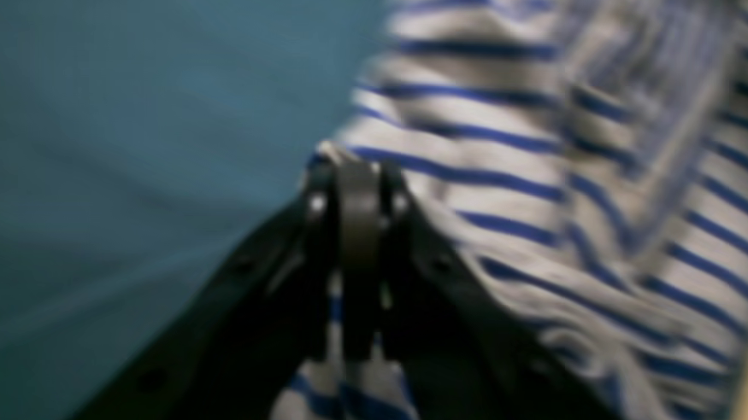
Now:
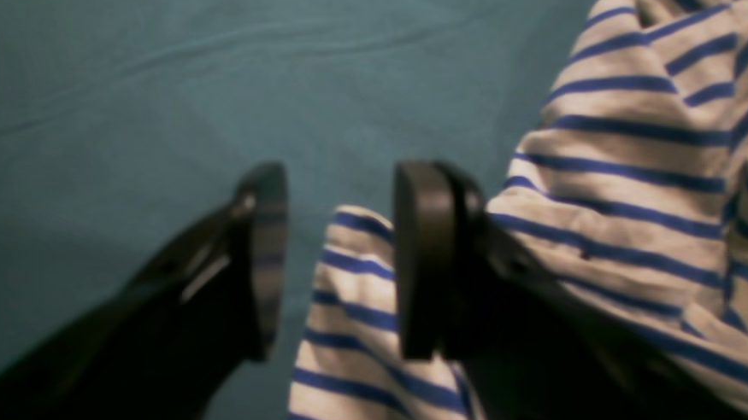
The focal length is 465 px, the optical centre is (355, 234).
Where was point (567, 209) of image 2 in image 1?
[419, 137]
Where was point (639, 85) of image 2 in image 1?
[469, 5]
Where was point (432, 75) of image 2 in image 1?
[273, 15]
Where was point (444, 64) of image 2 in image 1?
[284, 3]
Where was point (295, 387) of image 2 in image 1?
hidden
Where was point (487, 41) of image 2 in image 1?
out of view
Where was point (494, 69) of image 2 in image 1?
[337, 5]
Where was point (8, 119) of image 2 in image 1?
out of view
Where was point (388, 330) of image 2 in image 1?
hidden
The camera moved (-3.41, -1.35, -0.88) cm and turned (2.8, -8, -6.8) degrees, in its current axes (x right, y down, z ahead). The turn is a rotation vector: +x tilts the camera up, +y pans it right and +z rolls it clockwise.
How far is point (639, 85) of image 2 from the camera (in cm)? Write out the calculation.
Match in image 1: (469, 5)
Lens distortion: small
Without the rotation = (469, 5) rotated by (-2.8, 8, 6.8) degrees = (563, 41)
Disparity in x = 563 - 639 = -76 px
Pixels from centre = 563 - 355 = 208 px
Depth = (focal length × move right - pixels from centre × move ahead) / disparity = (465 × (-3.41) - 208 × (-0.88)) / (-76) = (-1585.65 - (-183.04)) / (-76) = -1402.61 / (-76) = 18.5 cm
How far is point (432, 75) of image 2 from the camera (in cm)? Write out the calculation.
Match in image 1: (273, 15)
Lens distortion: small
Without the rotation = (273, 15) rotated by (-2.8, 8, 6.8) degrees = (364, 40)
Disparity in x = 364 - 432 = -68 px
Pixels from centre = 364 - 355 = 9 px
Depth = (focal length × move right - pixels from centre × move ahead) / disparity = (465 × (-3.41) - 9 × (-0.88)) / (-68) = (-1585.65 - (-7.92)) / (-68) = -1577.73 / (-68) = 23.2 cm
